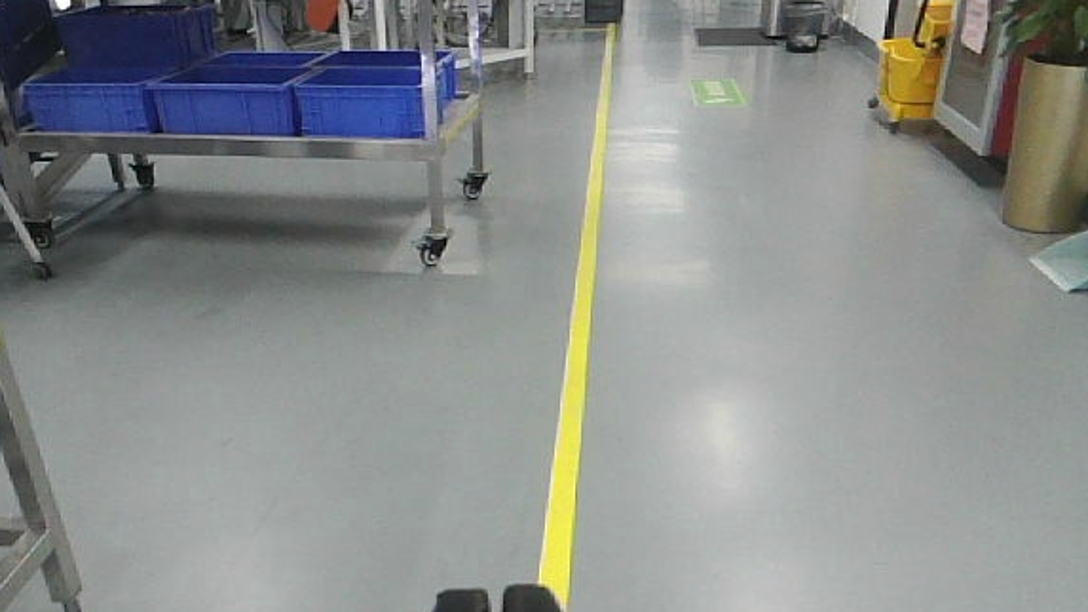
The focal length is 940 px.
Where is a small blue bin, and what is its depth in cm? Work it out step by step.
Location: (209, 99)
Edges: (154, 99), (291, 99)
Span in the image = 291 − 154 = 137 px
Physical span ≈ 45.9 cm
Depth = focal length × physical span ÷ span in the image = 940 × 45.9 ÷ 137 = 314.9 cm
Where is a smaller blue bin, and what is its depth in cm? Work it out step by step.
Location: (373, 101)
Edges: (299, 102), (422, 102)
Span in the image = 422 − 299 = 123 px
Physical span ≈ 39.9 cm
Depth = focal length × physical span ÷ span in the image = 940 × 39.9 ÷ 123 = 304.9 cm
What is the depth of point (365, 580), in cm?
167.1
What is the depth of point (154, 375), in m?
2.396
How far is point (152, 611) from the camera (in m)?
1.613
